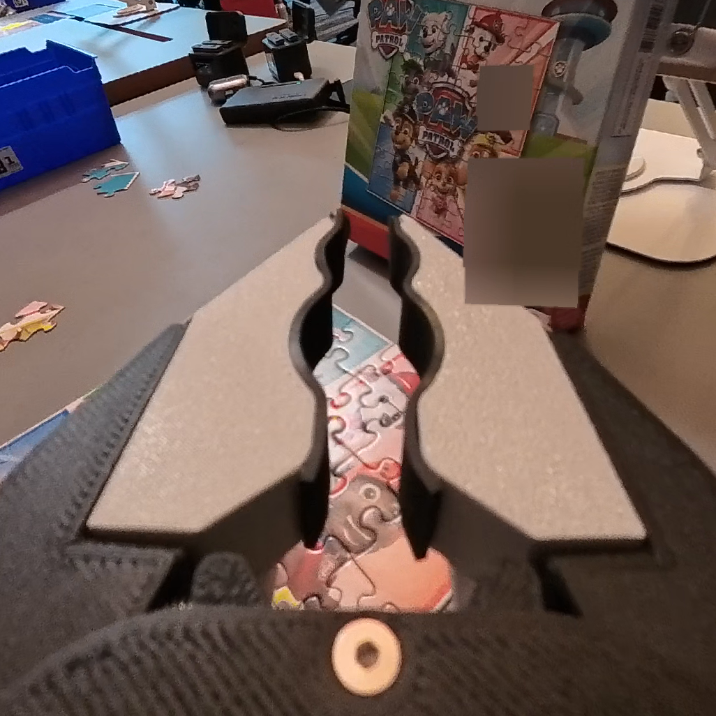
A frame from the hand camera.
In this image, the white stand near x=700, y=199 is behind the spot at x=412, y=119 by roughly 2.2 inches.
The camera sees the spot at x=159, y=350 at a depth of 3.6 inches.
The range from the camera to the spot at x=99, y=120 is 24.8 inches.
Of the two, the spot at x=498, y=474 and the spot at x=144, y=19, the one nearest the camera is the spot at x=498, y=474.
